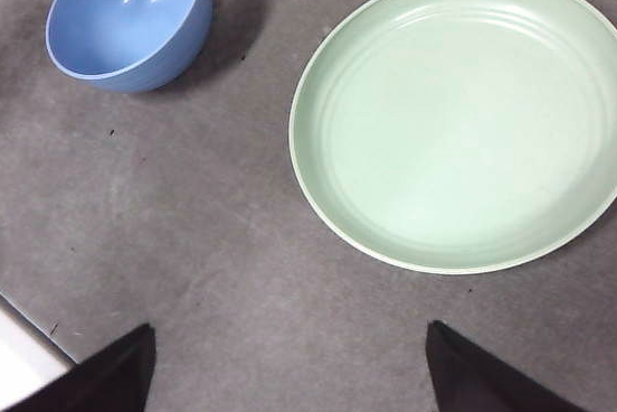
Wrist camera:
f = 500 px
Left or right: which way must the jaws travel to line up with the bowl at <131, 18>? Left
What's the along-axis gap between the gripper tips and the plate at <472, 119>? 0.22 meters
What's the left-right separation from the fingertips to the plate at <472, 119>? 0.11 meters to the right
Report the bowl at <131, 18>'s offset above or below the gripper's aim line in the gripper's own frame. 0.07 meters up
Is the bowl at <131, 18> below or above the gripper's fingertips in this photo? Above
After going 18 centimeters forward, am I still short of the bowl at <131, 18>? Yes
